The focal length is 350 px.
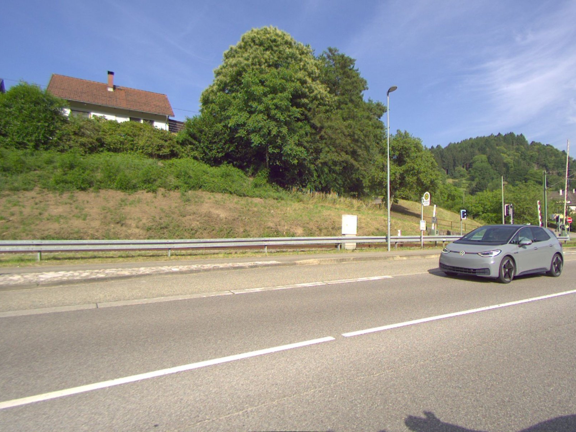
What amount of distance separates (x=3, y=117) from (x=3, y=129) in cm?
113

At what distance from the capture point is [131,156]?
92.4 feet

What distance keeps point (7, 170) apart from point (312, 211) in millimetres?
20994

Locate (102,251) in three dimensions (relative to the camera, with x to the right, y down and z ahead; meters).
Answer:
(-6.59, 1.23, 12.68)

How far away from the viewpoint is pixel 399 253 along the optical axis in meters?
15.5

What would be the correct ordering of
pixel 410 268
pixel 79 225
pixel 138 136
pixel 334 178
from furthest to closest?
pixel 334 178 > pixel 138 136 > pixel 79 225 > pixel 410 268

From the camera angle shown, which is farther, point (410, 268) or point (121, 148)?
point (121, 148)

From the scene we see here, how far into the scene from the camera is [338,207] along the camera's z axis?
31519 millimetres

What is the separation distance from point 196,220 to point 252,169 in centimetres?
1180

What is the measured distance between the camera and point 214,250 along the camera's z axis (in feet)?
47.6

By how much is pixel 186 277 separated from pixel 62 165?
20.8 m

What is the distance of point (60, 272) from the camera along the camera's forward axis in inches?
341

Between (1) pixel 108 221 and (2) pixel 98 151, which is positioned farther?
(2) pixel 98 151

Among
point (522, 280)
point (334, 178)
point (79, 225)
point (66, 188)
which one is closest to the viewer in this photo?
point (522, 280)

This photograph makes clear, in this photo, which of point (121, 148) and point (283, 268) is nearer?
point (283, 268)

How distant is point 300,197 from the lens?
102 feet

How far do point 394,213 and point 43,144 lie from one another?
108ft

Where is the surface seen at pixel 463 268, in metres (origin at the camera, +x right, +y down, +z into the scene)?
(5.45, 1.58, 10.94)

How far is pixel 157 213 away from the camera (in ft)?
76.4

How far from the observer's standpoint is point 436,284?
8465 millimetres

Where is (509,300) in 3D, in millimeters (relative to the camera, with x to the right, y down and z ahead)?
(4347, 1591, 6893)

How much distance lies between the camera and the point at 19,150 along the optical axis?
25.1 meters

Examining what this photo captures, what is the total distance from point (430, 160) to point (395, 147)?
4319 mm
